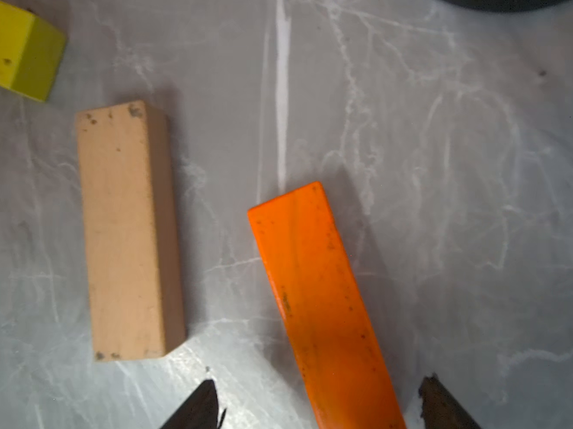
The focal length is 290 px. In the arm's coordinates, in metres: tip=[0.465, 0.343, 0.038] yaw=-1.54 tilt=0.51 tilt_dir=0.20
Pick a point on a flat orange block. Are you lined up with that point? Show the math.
Flat orange block: pixel (328, 323)
Going straight down, the gripper lands at: (324, 384)
Error right in the picture ~ 0.002 m
Error up in the picture ~ 0.020 m
Picture right, in the arm's axes = (cos(yaw), sin(yaw)) = (cos(-1.54), sin(-1.54)) = (0.031, -1.000)
Picture up, in the arm's axes = (-sin(yaw), cos(yaw)) = (1.000, 0.031)
Move = error right * picture right + error up * picture up = 0.002 * (0.031, -1.000) + 0.020 * (1.000, 0.031) = (0.020, -0.001) m
New position = tip + move = (0.465, 0.343) + (0.020, -0.001) = (0.485, 0.342) m
Length of the move = sqrt(0.020**2 + (-0.001)**2) = 0.02002 m
Lined up (within 0.02 m)? 0.02002 >= 0.02, so no
